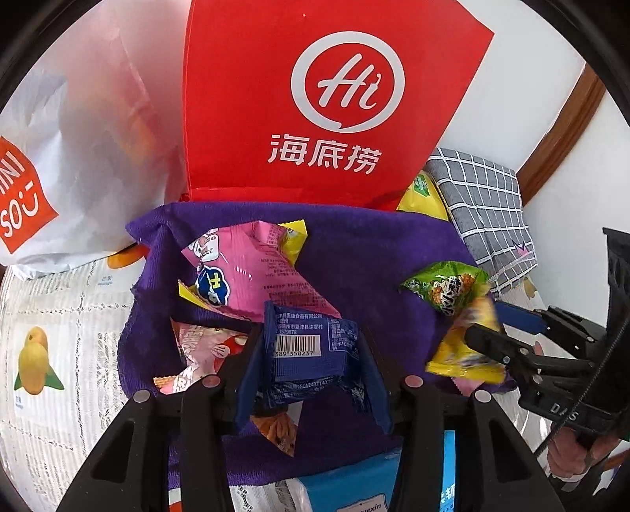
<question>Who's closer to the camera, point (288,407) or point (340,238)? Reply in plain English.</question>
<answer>The nearer one is point (288,407).</answer>
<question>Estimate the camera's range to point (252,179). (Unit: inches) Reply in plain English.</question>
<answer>The depth is 7.4 inches.</answer>
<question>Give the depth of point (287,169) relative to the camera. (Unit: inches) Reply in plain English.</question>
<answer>It's roughly 7.4 inches from the lens.</answer>
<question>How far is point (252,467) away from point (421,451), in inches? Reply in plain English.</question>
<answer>About 3.9 inches, straight-line.</answer>
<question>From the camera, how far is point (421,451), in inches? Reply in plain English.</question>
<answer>Looks like 1.7 inches.</answer>
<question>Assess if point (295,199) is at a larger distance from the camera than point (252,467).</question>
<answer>Yes</answer>
